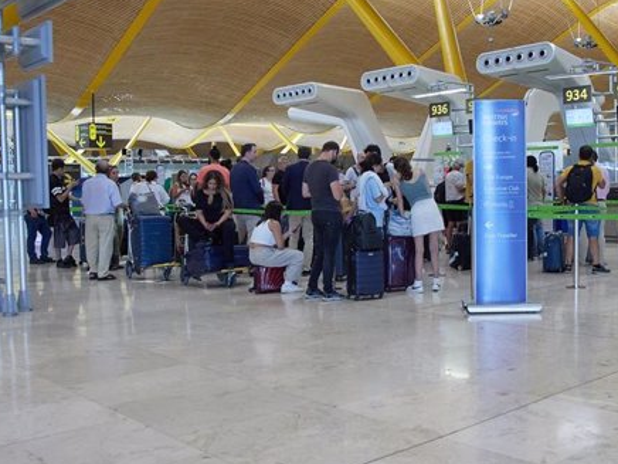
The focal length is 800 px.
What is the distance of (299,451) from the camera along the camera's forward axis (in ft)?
11.2

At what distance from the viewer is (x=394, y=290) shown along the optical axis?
29.3ft

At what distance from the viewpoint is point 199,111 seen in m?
47.4

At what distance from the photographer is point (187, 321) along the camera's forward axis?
7184mm

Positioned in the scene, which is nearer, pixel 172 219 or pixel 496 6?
pixel 172 219

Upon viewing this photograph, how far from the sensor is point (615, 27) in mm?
41936

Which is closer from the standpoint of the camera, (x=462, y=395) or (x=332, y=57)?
(x=462, y=395)

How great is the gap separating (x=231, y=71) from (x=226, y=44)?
3.23 metres

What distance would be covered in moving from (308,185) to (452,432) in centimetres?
490

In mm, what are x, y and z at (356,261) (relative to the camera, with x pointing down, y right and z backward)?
(308, 493, -8236)

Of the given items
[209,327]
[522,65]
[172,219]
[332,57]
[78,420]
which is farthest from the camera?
[332,57]

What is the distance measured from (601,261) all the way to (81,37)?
27878 millimetres

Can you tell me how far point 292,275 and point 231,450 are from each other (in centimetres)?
553

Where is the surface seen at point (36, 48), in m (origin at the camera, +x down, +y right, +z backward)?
(-1.77, -2.63, -7.90)

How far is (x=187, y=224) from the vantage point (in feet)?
32.5

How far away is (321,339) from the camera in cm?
605

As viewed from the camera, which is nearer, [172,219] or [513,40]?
[172,219]

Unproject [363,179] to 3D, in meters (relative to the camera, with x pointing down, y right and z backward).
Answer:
(-0.58, 0.61, -8.80)

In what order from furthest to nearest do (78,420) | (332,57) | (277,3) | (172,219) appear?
(332,57)
(277,3)
(172,219)
(78,420)

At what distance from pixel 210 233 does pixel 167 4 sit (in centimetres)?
2382

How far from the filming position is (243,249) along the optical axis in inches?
396

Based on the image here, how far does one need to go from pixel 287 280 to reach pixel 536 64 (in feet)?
25.5

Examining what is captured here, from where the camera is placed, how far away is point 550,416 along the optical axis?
379cm
